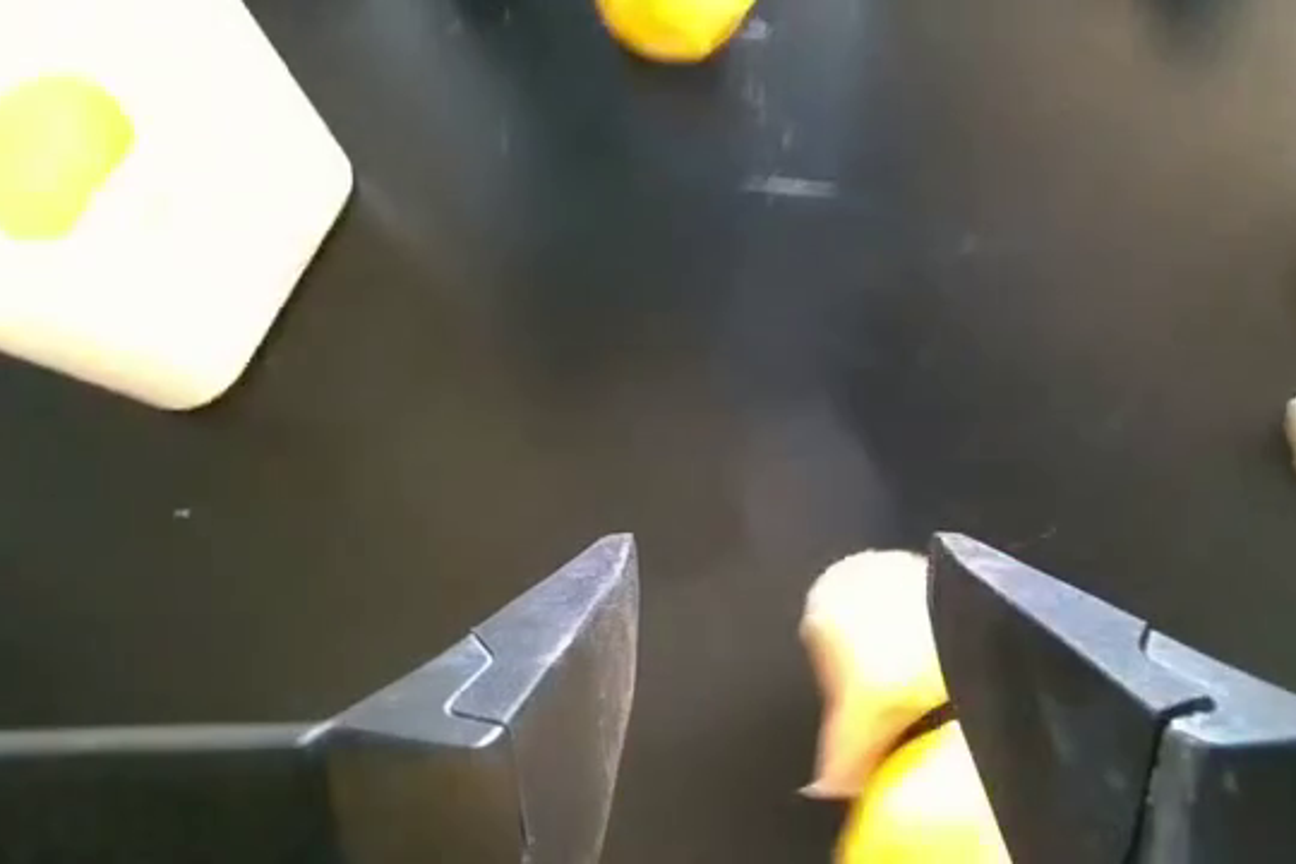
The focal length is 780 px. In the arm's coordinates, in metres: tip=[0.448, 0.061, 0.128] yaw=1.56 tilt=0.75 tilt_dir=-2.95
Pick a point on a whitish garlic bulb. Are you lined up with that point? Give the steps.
Whitish garlic bulb: pixel (867, 630)
Where the gripper would land if lowered straight down: (837, 645)
Offset right in the image ≈ 0.008 m
Offset up in the image ≈ 0.003 m
Image right, in the arm's axes = (cos(yaw), sin(yaw)) = (cos(1.56), sin(1.56)) = (0.011, 1.000)
Image up, in the arm's axes = (-sin(yaw), cos(yaw)) = (-1.000, 0.011)
Move = offset right × image right + offset up × image up = 0.008 × (0.011, 1.000) + 0.003 × (-1.000, 0.011) = (-0.003, 0.008) m
New position = tip + move = (0.448, 0.061) + (-0.003, 0.008) = (0.445, 0.069) m
Length of the move = √((-0.003)² + 0.008²) = 0.009 m
Lined up (within 0.02 m)? 0.009 < 0.02, so yes
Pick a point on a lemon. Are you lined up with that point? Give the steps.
Lemon: pixel (918, 805)
Where the gripper would land if lowered straight down: (837, 645)
Offset right in the image ≈ 0.016 m
Offset up in the image ≈ -0.037 m
Image right, in the arm's axes = (cos(yaw), sin(yaw)) = (cos(1.56), sin(1.56)) = (0.011, 1.000)
Image up, in the arm's axes = (-sin(yaw), cos(yaw)) = (-1.000, 0.011)
Move = offset right × image right + offset up × image up = 0.016 × (0.011, 1.000) + (-0.037) × (-1.000, 0.011) = (0.037, 0.016) m
New position = tip + move = (0.448, 0.061) + (0.037, 0.016) = (0.485, 0.077) m
Length of the move = √(0.037² + 0.016²) = 0.040 m
Lined up (within 0.02 m)? 0.040 ≥ 0.02, so no
